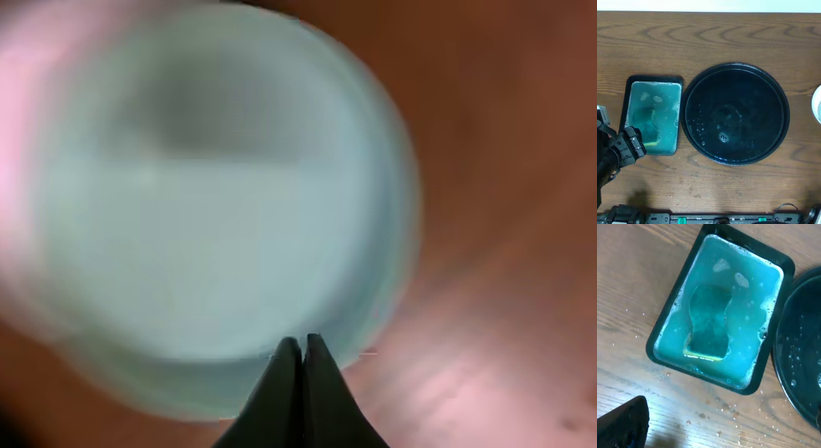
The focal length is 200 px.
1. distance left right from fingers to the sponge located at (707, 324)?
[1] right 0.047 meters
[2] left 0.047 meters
2
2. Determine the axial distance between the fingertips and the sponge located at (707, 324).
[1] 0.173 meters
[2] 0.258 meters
2
